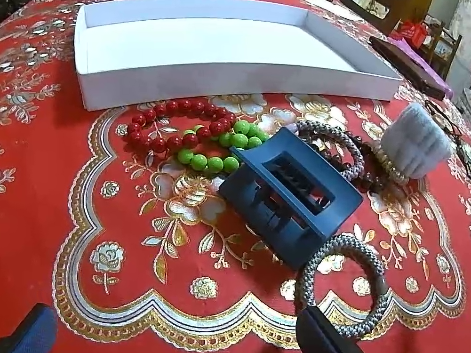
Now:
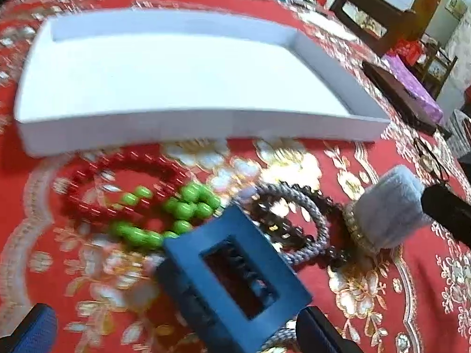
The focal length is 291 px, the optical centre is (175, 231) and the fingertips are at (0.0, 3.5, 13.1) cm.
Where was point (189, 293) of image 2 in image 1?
[257, 201]
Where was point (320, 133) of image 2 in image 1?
[342, 91]
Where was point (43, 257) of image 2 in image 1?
[112, 185]
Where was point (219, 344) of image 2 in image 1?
[287, 247]
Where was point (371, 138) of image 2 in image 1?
[387, 97]
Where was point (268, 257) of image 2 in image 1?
[321, 168]
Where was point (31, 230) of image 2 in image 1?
[97, 165]
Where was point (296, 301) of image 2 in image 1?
[351, 202]
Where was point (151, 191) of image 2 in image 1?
[208, 127]
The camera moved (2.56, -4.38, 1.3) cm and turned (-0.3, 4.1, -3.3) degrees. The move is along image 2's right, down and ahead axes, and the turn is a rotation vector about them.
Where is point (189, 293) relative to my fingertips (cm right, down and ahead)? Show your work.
Same point in image 1: (257, 201)
Lens distortion: small
Corrected for the turn = (257, 201) rotated by (0.3, -4.1, 3.3) degrees = (237, 204)
Shift in y = 204 − 293 = -89 px
Pixels from centre = 204 − 231 = -27 px
Depth = (focal length × move down − pixels from centre × move ahead) ÷ shift = (291 × (-4.38) − (-27) × 1.3) ÷ (-89) = (-1274.58 − (-35.1)) ÷ (-89) = -1239.48 ÷ (-89) = 13.9 cm
Right of the camera = (x − centre x) × depth ÷ focal length = (189 − 175) × 13.9 ÷ 291 = 0.7 cm
Down from the camera = (y − centre y) × depth ÷ focal length = (293 − 231) × 13.9 ÷ 291 = 3.0 cm
From the fingertips = (right, down, depth) − fingertips = (0.7, 3.0, 13.9) − (0.0, 3.5, 13.1) = (0.7, -0.5, 0.8) cm
Between the fingers? maybe
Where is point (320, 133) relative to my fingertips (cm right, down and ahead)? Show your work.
Same point in image 1: (342, 91)
Lens distortion: too large to triangulate
Depth by eye ≈ 22.1 cm
Right of the camera ≈ 12.7 cm
Down from the camera ≈ -8.5 cm
From the fingertips = (right, down, depth) − fingertips = (12.7, -8.5, 22.1) − (0.0, 3.5, 13.1) = (12.7, -12.0, 9.0) cm
Between the fingers? no
